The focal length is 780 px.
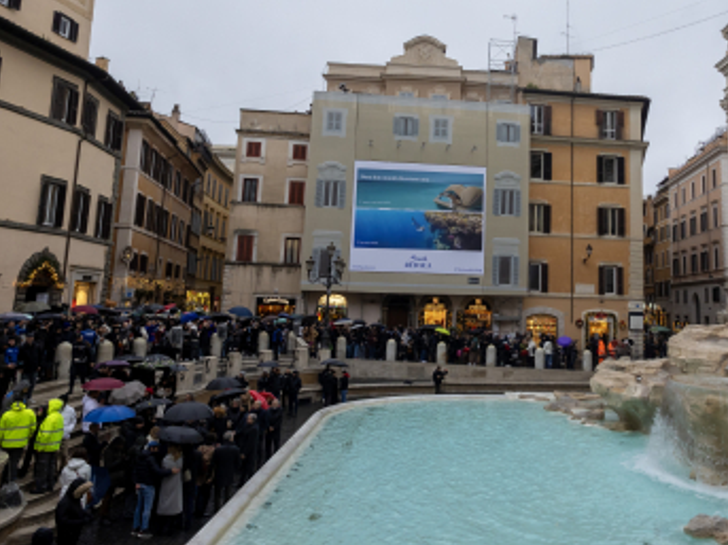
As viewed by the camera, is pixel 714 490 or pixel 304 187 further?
pixel 304 187

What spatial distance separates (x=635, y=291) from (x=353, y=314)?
14.2 metres

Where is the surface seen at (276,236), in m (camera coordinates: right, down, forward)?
(-4.17, -1.98, 40.47)

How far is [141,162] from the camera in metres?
36.9

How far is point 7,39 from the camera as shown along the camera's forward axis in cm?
2521

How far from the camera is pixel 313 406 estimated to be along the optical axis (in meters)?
23.7

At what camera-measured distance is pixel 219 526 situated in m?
10.4

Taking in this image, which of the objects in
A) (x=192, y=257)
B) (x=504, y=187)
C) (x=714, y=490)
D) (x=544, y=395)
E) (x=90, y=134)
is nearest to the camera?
(x=714, y=490)

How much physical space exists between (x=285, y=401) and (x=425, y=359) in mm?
9870

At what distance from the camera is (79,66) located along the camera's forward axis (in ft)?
93.7

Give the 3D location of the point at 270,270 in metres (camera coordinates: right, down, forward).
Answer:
(-4.38, -0.28, 39.92)

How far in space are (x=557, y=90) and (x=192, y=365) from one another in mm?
28010

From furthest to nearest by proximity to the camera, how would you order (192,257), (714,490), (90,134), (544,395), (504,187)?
(192,257)
(504,187)
(90,134)
(544,395)
(714,490)

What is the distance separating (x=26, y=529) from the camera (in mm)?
11041

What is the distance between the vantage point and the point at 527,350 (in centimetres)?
3093

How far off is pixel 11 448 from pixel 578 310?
31.0 meters

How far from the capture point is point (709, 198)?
45.9m

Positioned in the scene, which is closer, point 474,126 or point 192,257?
point 474,126

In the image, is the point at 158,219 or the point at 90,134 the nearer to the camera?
the point at 90,134

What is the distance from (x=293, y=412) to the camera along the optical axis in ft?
70.1

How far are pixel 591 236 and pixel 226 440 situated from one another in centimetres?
3005

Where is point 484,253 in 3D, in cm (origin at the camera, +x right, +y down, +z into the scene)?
(593, -99, 3721)

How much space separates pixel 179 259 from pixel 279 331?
16.5 metres
